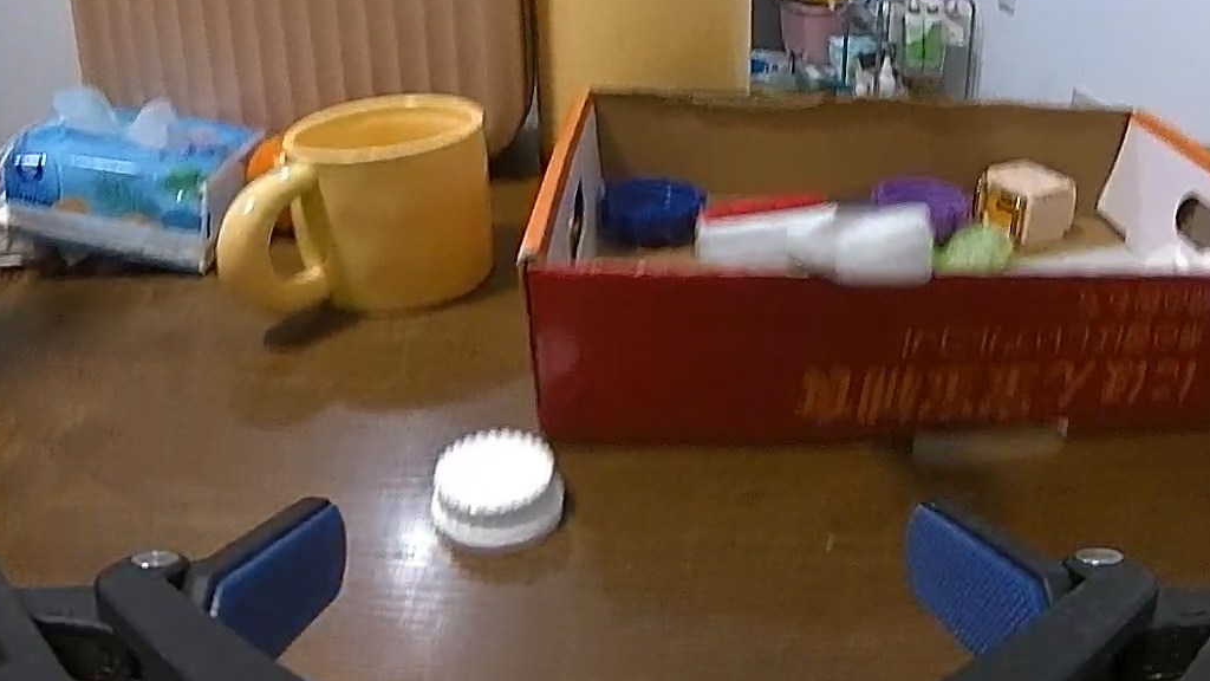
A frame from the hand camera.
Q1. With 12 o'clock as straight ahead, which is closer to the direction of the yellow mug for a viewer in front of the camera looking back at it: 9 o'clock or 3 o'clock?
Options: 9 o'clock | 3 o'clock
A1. 3 o'clock

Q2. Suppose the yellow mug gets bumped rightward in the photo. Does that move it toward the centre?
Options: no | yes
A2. yes

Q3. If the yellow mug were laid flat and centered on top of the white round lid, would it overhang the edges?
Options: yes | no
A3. yes

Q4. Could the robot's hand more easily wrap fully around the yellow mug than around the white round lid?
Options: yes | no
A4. no

